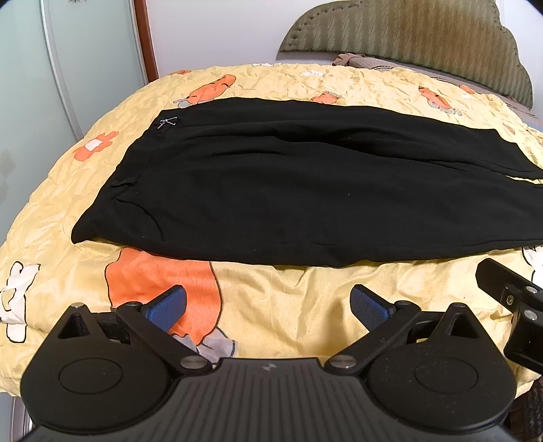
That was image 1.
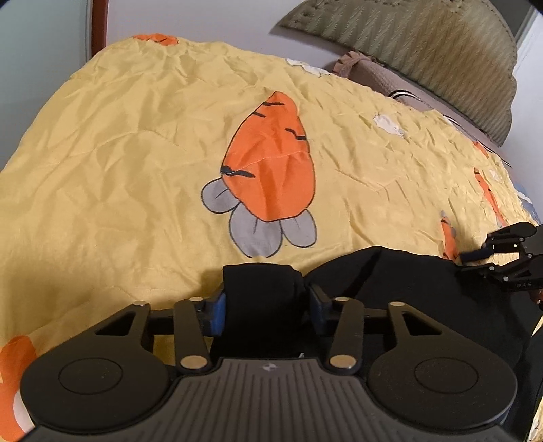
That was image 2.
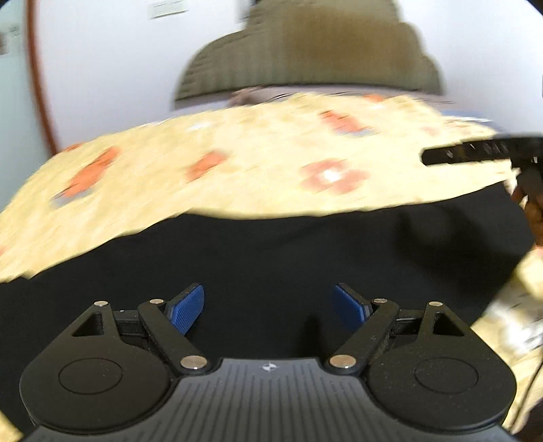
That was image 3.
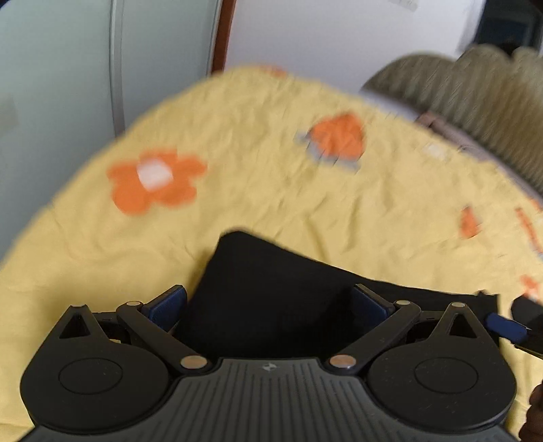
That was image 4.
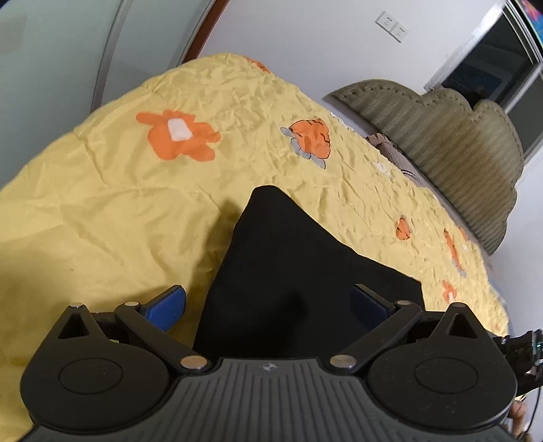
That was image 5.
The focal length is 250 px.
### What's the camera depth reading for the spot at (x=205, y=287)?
0.17 meters

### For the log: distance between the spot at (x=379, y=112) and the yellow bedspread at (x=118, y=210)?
1.38 meters

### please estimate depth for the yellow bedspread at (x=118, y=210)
0.16 meters

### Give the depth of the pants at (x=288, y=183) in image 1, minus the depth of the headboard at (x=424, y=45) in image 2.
-0.58 meters

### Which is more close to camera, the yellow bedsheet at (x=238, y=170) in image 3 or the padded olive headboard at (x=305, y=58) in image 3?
The yellow bedsheet

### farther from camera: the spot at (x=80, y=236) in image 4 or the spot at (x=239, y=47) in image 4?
The spot at (x=239, y=47) in image 4

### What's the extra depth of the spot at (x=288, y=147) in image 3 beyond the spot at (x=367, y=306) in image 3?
0.33 meters

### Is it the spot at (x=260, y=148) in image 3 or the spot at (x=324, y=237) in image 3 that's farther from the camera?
The spot at (x=260, y=148) in image 3

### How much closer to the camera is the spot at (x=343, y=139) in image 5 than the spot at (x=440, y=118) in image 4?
0.39 meters

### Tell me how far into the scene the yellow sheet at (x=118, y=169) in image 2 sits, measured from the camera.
0.17 meters

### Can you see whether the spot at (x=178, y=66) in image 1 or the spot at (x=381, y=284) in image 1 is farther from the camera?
The spot at (x=178, y=66) in image 1

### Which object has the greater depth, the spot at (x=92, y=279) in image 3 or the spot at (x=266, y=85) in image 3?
The spot at (x=266, y=85) in image 3

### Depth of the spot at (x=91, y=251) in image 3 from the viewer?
0.22 meters

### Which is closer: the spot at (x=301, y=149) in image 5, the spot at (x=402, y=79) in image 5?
The spot at (x=301, y=149) in image 5

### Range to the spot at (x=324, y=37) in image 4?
0.93 meters

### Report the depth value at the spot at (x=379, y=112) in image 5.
1.18 meters

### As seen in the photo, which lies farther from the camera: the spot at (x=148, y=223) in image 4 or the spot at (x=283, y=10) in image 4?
The spot at (x=283, y=10) in image 4

